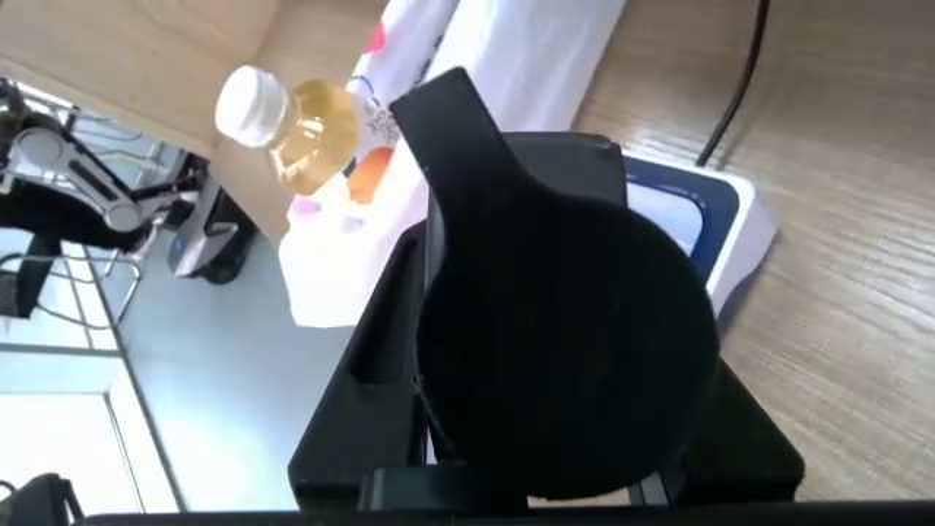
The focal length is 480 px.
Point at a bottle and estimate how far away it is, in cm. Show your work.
Position in the image: (326, 133)
Edges: (279, 180), (325, 82)
Apparent span = sqrt((325 - 279)**2 + (180 - 82)**2) = 108 px
Real span ~ 6.2 cm
Distance = focal length * real span / apparent span = 480 * 6.2 / 108 = 27.6 cm
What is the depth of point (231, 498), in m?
1.667
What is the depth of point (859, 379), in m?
0.202
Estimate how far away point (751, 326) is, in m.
0.231
